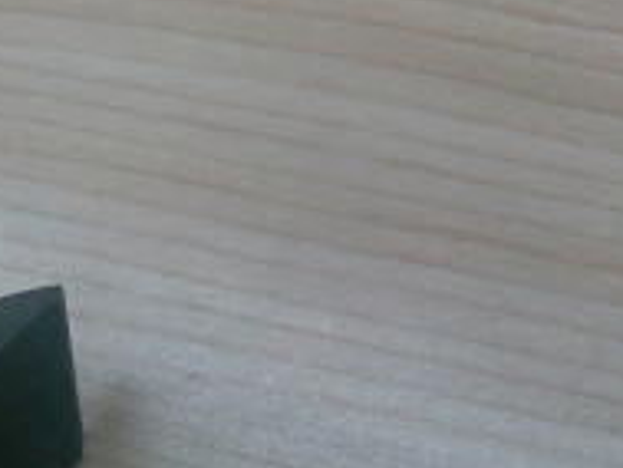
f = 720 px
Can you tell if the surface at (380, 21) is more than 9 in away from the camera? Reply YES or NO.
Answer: NO.
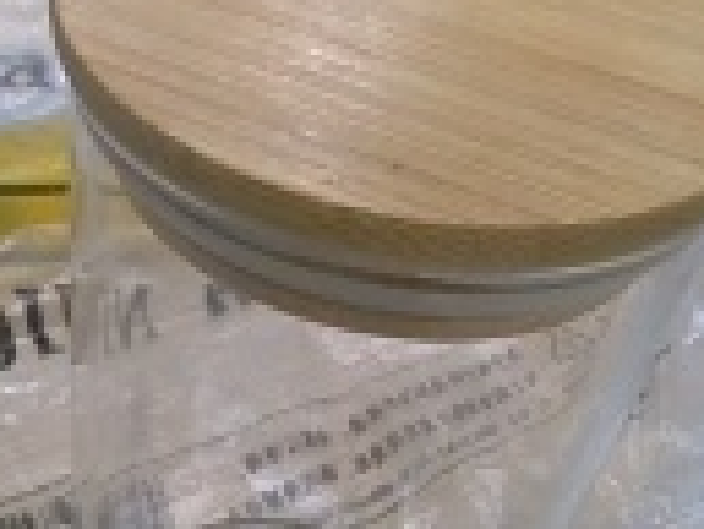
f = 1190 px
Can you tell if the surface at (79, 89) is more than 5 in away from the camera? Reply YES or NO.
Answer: NO.
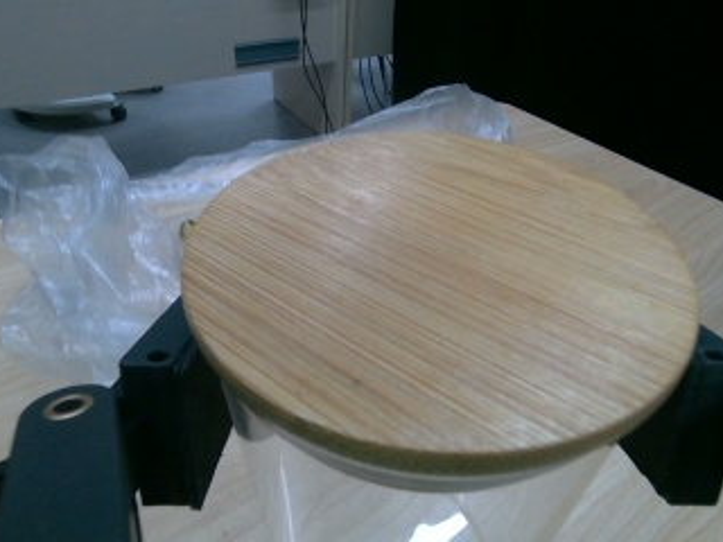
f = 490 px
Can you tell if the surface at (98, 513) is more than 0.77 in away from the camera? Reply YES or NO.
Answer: YES.
